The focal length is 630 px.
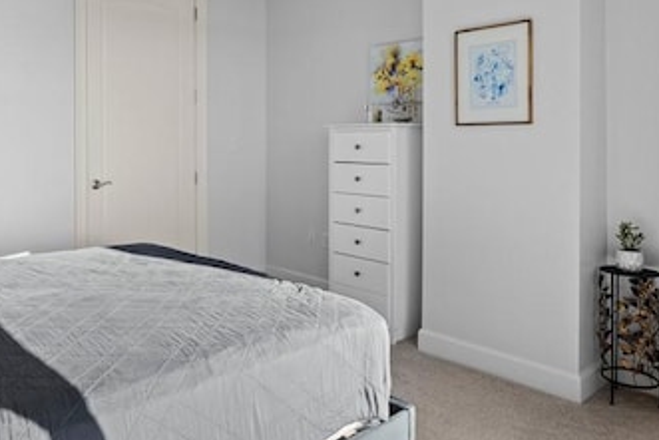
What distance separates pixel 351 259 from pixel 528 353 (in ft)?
3.88

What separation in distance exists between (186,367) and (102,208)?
271 cm

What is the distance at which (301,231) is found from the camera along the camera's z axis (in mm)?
4790

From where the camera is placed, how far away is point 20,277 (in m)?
2.46

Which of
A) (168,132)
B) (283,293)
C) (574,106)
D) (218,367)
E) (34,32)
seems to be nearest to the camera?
(218,367)

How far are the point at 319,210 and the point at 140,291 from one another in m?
2.44

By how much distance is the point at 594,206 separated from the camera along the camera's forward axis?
3.13 metres

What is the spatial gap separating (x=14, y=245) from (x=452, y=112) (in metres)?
2.65

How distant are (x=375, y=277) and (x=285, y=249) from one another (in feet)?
4.05

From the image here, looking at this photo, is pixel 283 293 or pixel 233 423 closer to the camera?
pixel 233 423

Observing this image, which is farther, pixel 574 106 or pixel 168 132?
pixel 168 132

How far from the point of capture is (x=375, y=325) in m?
2.17

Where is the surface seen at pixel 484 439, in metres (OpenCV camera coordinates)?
(0.62, 0.87, 2.71)

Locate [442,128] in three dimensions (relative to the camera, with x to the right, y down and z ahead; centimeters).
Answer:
(62, -52, 350)

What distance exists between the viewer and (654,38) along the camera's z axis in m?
2.99

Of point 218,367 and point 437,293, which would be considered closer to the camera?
point 218,367

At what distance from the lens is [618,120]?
10.3 ft

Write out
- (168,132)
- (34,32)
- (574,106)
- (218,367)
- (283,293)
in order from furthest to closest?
(168,132) > (34,32) > (574,106) > (283,293) > (218,367)

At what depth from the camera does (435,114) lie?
11.6 feet

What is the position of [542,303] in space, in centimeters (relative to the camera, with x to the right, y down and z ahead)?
(102, 39, 319)

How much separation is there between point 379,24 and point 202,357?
10.0 ft

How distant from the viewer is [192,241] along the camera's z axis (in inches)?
181

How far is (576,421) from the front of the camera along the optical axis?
9.49 ft
